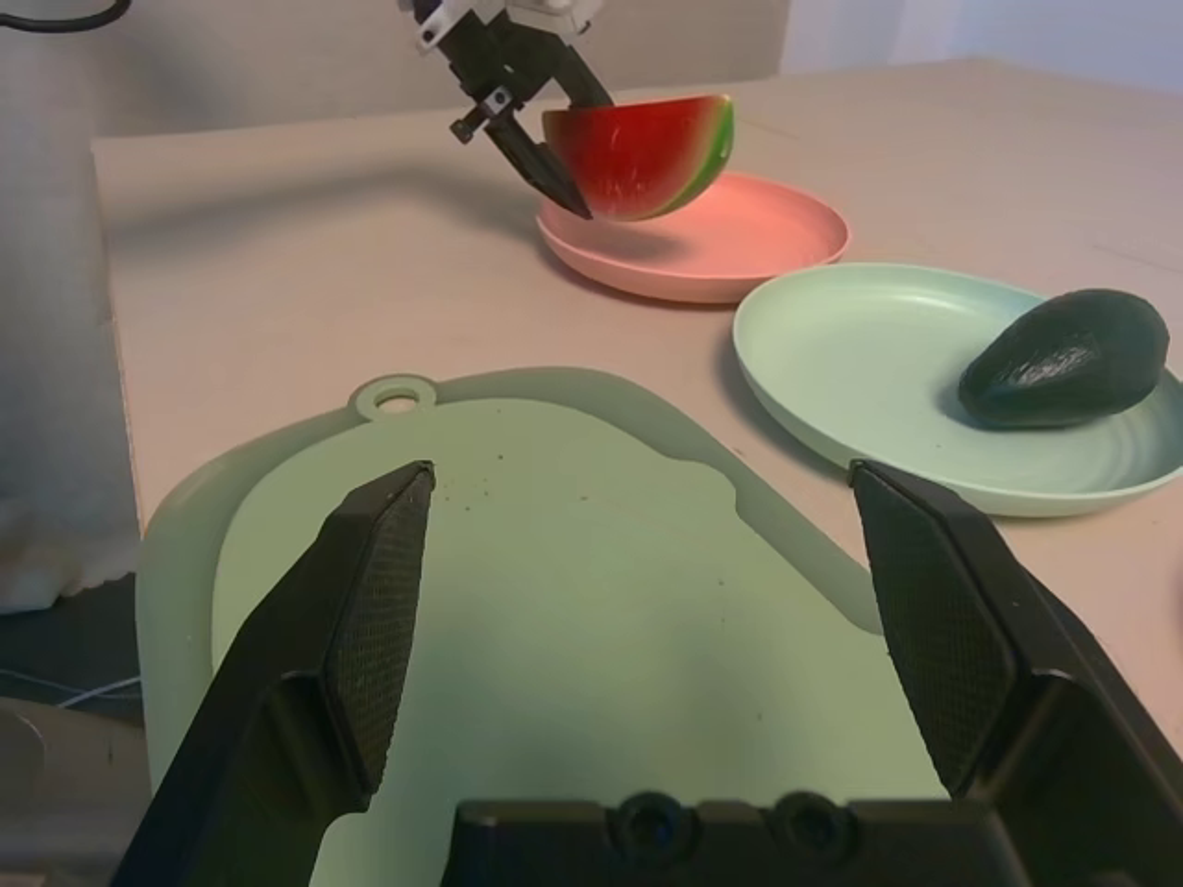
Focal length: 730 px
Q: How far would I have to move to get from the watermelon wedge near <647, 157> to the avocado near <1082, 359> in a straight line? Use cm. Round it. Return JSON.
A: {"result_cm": 21}
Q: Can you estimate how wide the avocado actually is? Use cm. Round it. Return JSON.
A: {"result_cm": 5}
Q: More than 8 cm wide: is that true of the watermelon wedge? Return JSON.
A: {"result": false}
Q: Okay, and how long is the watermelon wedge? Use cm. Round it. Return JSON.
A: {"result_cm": 8}
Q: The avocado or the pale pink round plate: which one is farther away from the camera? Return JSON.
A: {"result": "pale pink round plate"}
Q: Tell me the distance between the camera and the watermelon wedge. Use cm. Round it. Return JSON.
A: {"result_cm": 36}
